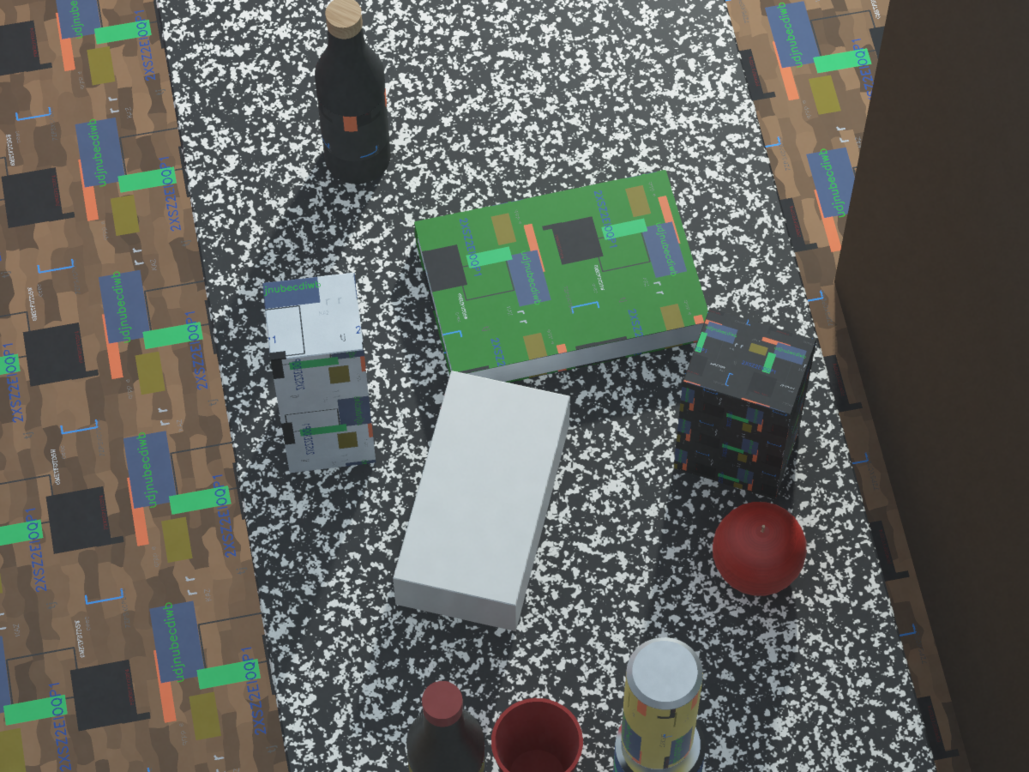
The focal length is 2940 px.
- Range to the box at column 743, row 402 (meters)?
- 2.36 m
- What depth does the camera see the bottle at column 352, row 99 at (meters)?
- 2.52 m
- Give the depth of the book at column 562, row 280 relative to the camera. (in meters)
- 2.56 m
